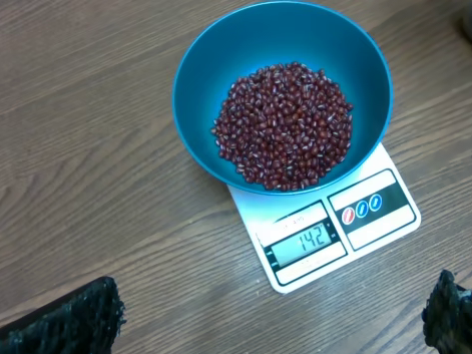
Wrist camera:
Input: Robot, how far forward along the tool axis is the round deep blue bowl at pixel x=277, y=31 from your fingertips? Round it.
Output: 25 centimeters
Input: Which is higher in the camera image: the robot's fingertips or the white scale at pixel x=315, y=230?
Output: the white scale at pixel x=315, y=230
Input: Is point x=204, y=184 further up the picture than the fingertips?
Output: yes
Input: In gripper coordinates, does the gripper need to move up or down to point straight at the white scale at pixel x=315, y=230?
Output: down
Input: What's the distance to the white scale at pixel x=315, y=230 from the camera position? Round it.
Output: 30 centimeters
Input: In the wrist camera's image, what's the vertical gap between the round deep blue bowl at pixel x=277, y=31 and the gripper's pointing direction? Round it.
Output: up by 6 centimeters
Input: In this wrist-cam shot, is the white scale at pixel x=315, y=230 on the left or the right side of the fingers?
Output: right
